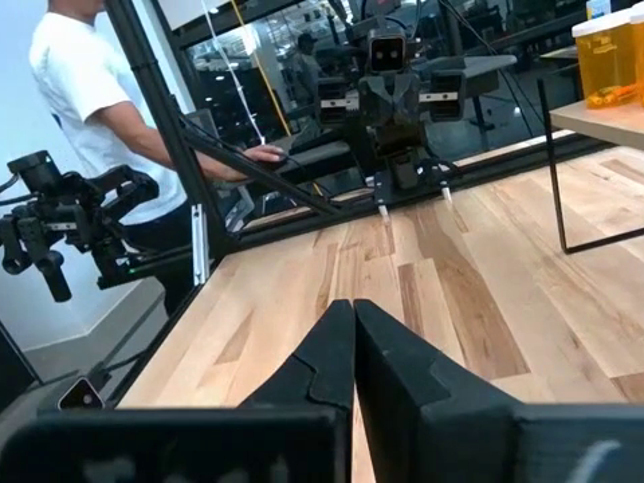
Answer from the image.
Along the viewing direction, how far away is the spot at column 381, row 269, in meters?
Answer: 0.555
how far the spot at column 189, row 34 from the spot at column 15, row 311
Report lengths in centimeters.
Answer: 261.7
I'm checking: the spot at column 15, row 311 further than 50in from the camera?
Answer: Yes
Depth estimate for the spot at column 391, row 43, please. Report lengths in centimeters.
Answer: 54.0
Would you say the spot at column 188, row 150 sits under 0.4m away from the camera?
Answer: No
